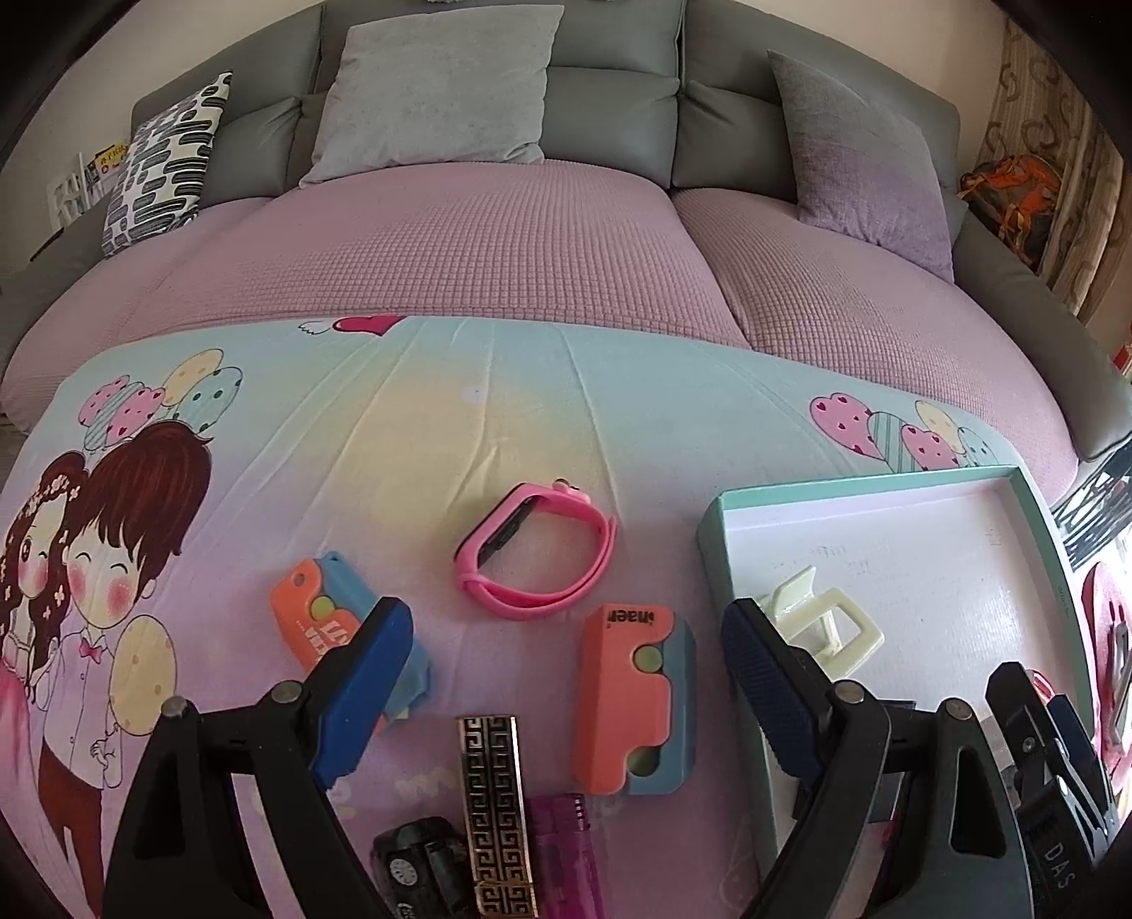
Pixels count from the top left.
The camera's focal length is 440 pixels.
- Which one is closer up, the purple lighter at 564,850 or the cartoon-print sheet at 190,464? Answer in JSON.
- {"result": "purple lighter"}
- Estimate the pink wristband at 524,499's real width, not how big it looks in the image. I need it in inches. Answer in JSON.
- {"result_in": 1.9}
- The pink wristband at 524,499 — depth? I need it in inches. Answer in JSON.
- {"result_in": 6.9}
- What's the distance from my viewpoint to the gold patterned lighter at 493,805? I need it in inches. Answer in JSON.
- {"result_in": 4.5}
